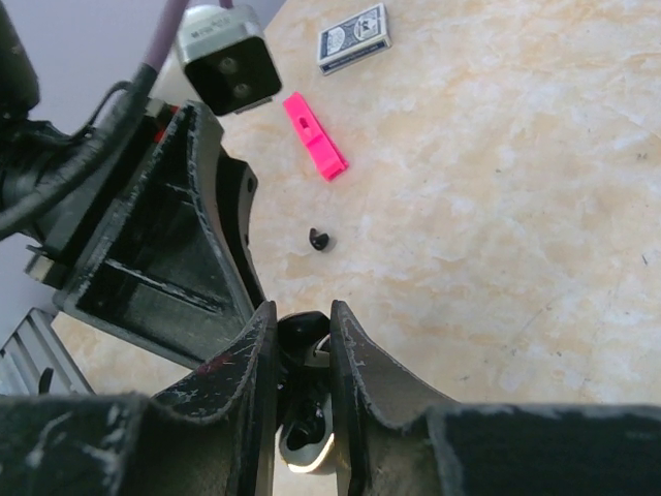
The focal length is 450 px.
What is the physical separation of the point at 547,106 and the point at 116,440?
433mm

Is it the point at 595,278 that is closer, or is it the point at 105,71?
the point at 595,278

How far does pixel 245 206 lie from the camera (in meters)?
0.23

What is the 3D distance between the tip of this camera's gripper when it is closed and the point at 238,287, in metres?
0.04

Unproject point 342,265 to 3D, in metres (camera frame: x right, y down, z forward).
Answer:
(0.011, 0.016, 0.417)

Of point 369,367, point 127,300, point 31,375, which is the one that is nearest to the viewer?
point 369,367

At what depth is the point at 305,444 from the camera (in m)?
0.15

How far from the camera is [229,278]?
170 mm

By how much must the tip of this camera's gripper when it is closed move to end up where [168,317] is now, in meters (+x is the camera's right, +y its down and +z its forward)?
(-0.054, 0.005, 0.021)

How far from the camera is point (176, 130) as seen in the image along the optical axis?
7.16 inches

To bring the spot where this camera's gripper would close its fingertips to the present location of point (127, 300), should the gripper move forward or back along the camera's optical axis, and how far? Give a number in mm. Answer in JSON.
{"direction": "forward", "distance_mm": 24}

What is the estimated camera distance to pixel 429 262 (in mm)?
375

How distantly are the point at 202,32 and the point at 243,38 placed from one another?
20 mm

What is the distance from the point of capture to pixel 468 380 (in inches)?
12.54

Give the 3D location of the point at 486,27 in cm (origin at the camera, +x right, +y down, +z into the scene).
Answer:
(16.2, -22.9, 46.6)

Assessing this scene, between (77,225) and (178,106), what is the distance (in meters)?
0.07

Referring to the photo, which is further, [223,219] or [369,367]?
[223,219]

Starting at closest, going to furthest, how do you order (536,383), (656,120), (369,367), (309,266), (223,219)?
(369,367) < (223,219) < (536,383) < (656,120) < (309,266)

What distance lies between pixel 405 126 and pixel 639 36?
8.14 inches

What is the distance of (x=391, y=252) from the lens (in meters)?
0.40

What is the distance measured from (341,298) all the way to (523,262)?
0.15m

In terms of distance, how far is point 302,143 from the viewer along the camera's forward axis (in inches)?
19.64

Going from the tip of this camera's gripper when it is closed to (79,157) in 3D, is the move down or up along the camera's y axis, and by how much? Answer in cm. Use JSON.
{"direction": "up", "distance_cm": 5.4}

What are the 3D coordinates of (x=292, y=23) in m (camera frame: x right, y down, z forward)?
(-0.056, -0.331, 0.656)

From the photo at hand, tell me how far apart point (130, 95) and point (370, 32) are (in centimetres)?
43.7

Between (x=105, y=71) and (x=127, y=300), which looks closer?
(x=127, y=300)

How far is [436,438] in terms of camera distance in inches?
1.40
